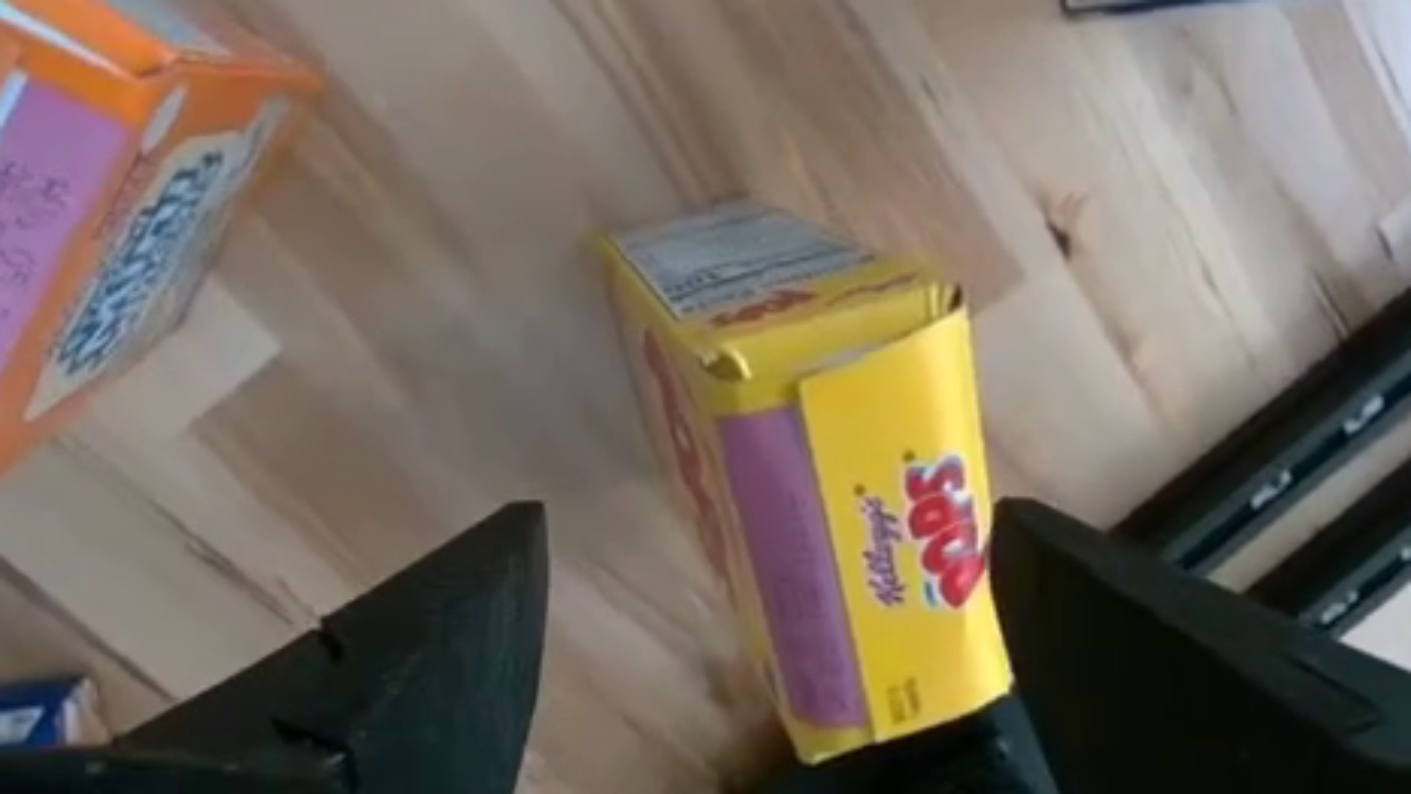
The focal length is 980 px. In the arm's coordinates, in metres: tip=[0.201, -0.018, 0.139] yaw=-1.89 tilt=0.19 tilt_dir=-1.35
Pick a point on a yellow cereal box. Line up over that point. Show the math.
Yellow cereal box: at (837, 507)
Spot straight below the gripper: (730, 445)
Offset right in the picture ≈ 0.015 m
Offset up in the picture ≈ -0.010 m
Picture right, in the arm's axes = (cos(yaw), sin(yaw)) = (cos(-1.89), sin(-1.89)) = (-0.314, -0.949)
Picture up, in the arm's axes = (-sin(yaw), cos(yaw)) = (0.949, -0.314)
Move = offset right × picture right + offset up × picture up = 0.015 × (-0.314, -0.949) + (-0.010) × (0.949, -0.314) = (-0.014, -0.011) m
New position = tip + move = (0.201, -0.018) + (-0.014, -0.011) = (0.187, -0.029) m
Length of the move = √((-0.014)² + (-0.011)²) = 0.018 m
Lined up to begin with (within 0.02 m)? 0.018 < 0.02, so yes
